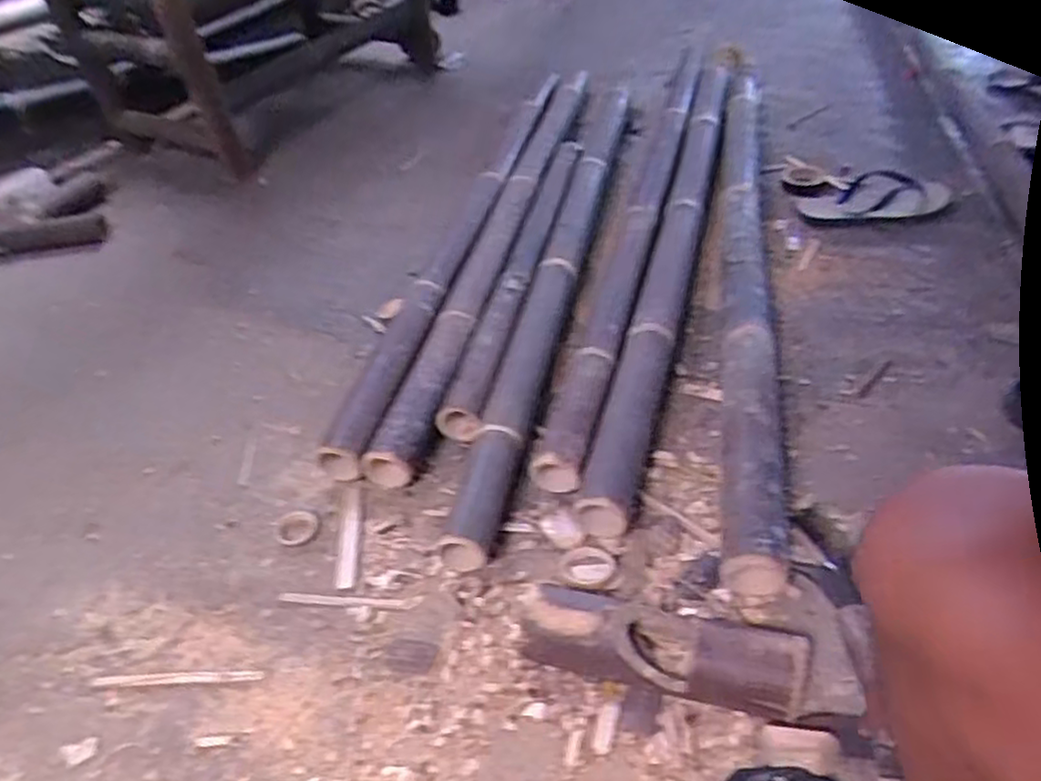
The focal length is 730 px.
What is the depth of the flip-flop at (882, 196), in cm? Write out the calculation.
Opposite edges: (793, 199), (952, 192)
True size ≈ 30.5 cm
Size in the image = sqrt((952 - 793)^2 + (199 - 192)^2) = 159 px
Distance from the camera = focal length * true size / size in the image = 730 * 30.5 / 159 = 140.0 cm
